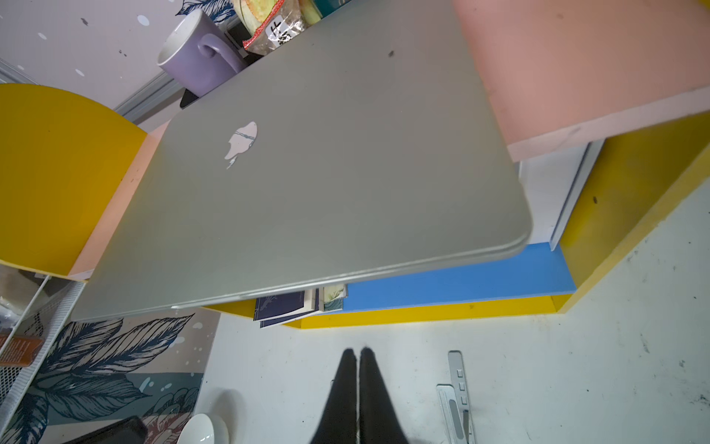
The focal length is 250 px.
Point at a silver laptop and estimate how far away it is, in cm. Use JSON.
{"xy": [366, 184], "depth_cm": 11.0}
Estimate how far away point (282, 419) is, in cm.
51.5
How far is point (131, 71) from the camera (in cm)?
48.9
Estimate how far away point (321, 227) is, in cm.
11.1
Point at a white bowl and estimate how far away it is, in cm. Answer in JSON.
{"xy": [205, 427], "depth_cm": 54.0}
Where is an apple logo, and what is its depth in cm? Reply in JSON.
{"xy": [242, 139], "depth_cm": 18.4}
